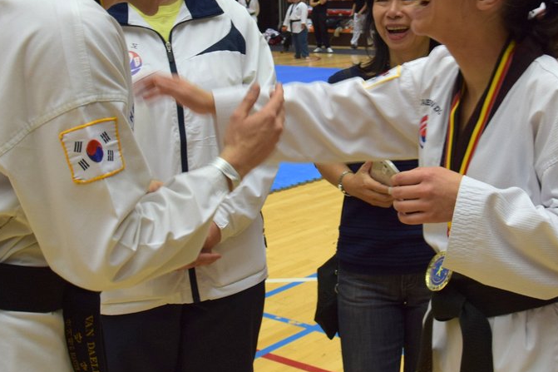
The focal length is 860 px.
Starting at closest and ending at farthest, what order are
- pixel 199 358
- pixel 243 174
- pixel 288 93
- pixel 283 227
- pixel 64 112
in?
pixel 64 112 → pixel 243 174 → pixel 288 93 → pixel 199 358 → pixel 283 227

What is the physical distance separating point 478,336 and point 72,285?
837 mm

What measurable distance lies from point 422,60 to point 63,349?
3.65ft

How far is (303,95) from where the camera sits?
210cm

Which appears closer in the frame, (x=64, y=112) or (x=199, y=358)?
(x=64, y=112)

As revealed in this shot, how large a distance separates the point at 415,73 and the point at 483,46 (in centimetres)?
28

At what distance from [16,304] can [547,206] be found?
1.05 meters

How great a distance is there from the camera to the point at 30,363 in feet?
5.48

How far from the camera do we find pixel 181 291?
94.8 inches

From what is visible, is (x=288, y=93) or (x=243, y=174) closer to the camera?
(x=243, y=174)

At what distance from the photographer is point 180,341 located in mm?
2488

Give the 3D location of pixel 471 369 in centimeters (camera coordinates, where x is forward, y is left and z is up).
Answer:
(181, -40, -38)

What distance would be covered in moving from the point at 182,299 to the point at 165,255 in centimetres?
85

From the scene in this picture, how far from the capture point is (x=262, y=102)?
208cm

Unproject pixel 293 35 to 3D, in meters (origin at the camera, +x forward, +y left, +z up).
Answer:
(20.85, -0.35, 3.68)

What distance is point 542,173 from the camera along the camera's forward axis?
171 cm

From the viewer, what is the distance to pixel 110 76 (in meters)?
1.55

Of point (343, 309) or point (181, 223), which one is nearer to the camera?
point (181, 223)

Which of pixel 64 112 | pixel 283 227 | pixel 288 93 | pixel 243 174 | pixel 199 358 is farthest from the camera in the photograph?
pixel 283 227

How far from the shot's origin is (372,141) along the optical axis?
7.07 feet

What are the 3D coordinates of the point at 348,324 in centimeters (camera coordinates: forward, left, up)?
(265, -21, -42)

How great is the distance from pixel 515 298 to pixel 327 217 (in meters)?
5.25

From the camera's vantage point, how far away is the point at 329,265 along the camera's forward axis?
2963 millimetres
